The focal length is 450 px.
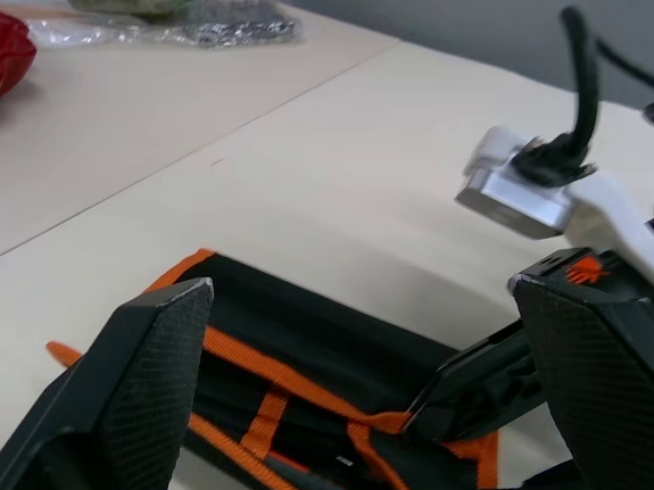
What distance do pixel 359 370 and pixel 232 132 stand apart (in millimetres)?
265

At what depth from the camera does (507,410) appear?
171 millimetres

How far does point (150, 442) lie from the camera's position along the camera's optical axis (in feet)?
0.221

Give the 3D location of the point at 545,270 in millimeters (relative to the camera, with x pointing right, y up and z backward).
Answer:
(87, -10, -177)

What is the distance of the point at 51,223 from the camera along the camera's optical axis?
27.9 cm

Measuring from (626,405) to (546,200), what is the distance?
0.112 metres

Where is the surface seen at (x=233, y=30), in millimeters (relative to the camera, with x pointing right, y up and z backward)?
(-115, 265, -549)

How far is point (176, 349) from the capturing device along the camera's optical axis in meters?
0.079

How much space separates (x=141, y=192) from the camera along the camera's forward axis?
31.1 centimetres

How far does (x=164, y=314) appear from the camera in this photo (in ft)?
0.242

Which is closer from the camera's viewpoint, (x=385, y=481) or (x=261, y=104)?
(x=385, y=481)

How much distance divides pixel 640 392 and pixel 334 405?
14.0 cm

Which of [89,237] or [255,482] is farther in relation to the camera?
[89,237]

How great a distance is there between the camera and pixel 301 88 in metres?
0.488

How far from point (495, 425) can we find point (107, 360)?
15.7cm

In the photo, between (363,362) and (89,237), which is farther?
(89,237)

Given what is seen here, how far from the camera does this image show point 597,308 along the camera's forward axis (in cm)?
7.2

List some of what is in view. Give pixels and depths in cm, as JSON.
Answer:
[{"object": "roll", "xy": [301, 373], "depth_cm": 19.5}]
